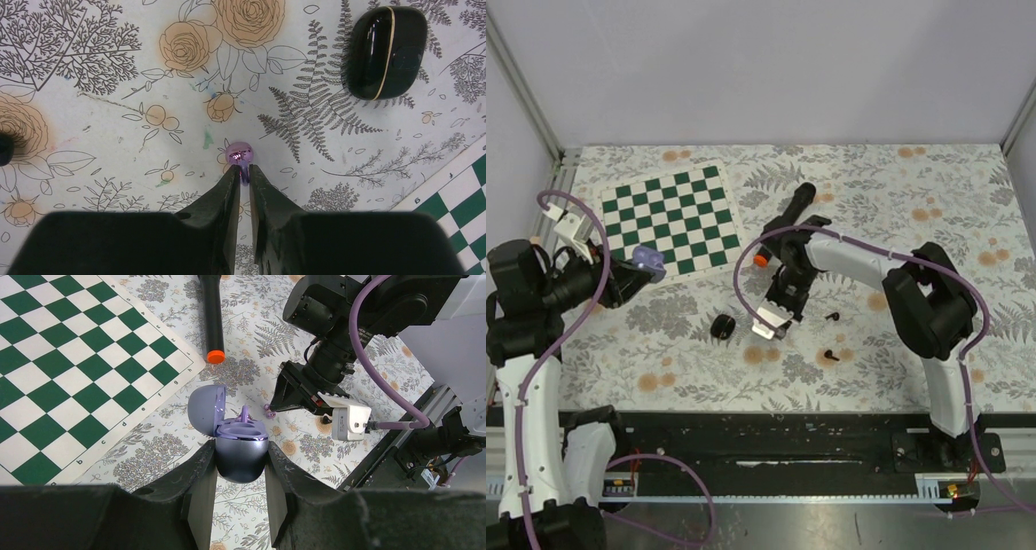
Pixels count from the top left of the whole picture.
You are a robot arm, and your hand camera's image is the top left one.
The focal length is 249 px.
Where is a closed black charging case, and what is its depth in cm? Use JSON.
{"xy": [385, 51], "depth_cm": 13.6}
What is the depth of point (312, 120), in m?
0.171
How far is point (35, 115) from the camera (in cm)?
13.3
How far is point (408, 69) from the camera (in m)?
0.143
